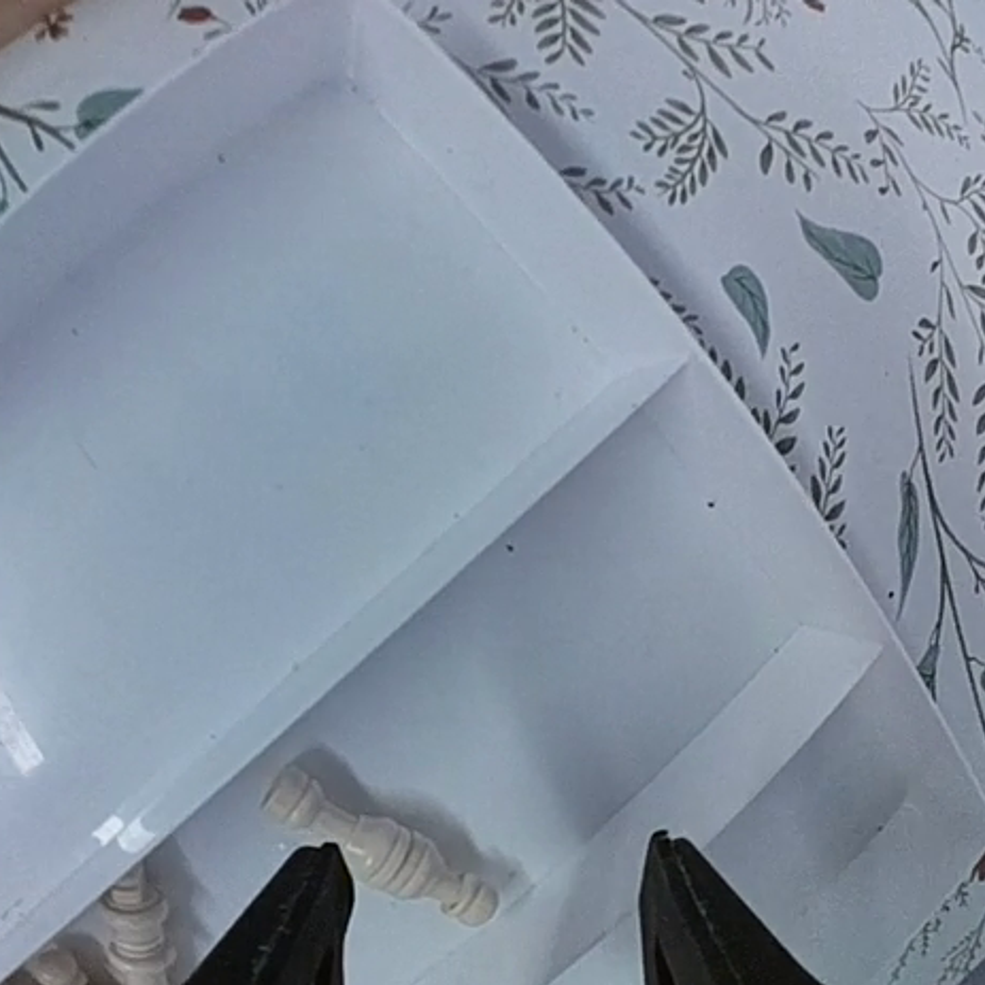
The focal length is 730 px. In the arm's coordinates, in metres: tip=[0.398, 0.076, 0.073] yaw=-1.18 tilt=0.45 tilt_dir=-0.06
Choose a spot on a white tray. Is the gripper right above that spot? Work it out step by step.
White tray: at (292, 360)
Where the gripper would land: (430, 734)
Error right in the image ≈ -0.027 m
Error up in the image ≈ 0.081 m
Image right, in the arm's axes = (cos(yaw), sin(yaw)) = (cos(-1.18), sin(-1.18)) = (0.381, -0.925)
Image up, in the arm's axes = (-sin(yaw), cos(yaw)) = (0.925, 0.381)
Move = error right × image right + error up × image up = -0.027 × (0.381, -0.925) + 0.081 × (0.925, 0.381) = (0.065, 0.056) m
Goal = tip + move = (0.398, 0.076) + (0.065, 0.056) = (0.463, 0.132) m
Distance to move = √(0.065² + 0.056²) = 0.086 m
Lined up (within 0.02 m)? 0.086 ≥ 0.02, so no
